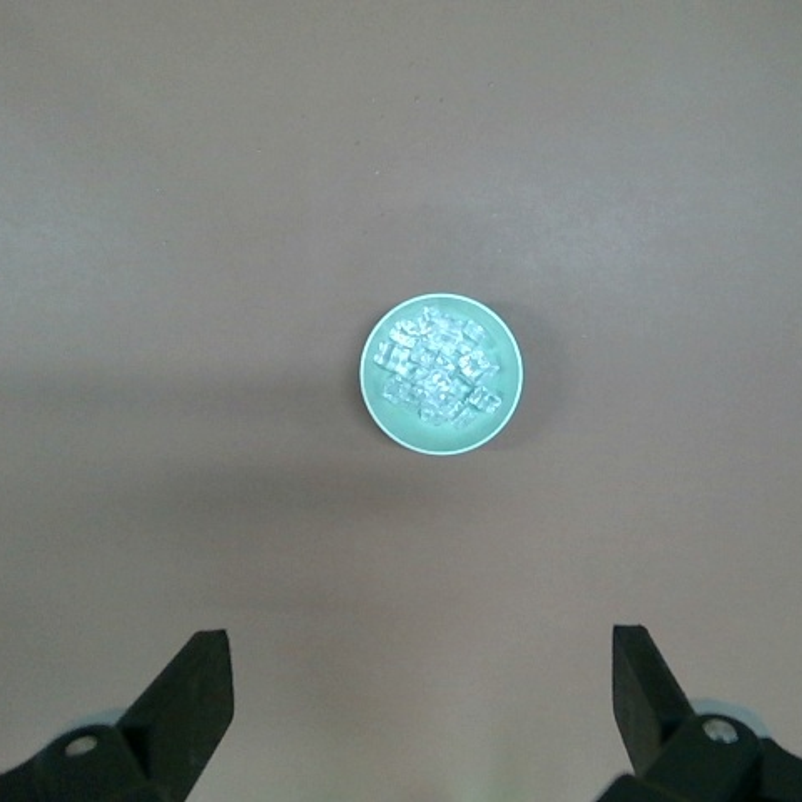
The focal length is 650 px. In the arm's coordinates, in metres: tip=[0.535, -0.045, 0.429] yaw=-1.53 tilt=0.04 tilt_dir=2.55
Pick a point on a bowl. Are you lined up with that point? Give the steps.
Bowl: at (400, 421)
Where the gripper would land: (458, 403)
Error right in the image ≈ -0.052 m
Error up in the image ≈ -0.015 m
Image right, in the arm's axes = (cos(yaw), sin(yaw)) = (cos(-1.53), sin(-1.53)) = (0.041, -0.999)
Image up, in the arm's axes = (-sin(yaw), cos(yaw)) = (0.999, 0.041)
Move = error right × image right + error up × image up = -0.052 × (0.041, -0.999) + (-0.015) × (0.999, 0.041) = (-0.017, 0.051) m
Target = tip + move = (0.535, -0.045) + (-0.017, 0.051) = (0.518, 0.006) m
Distance to move = √((-0.017)² + 0.051²) = 0.054 m
Lined up (within 0.02 m)? 0.054 ≥ 0.02, so no
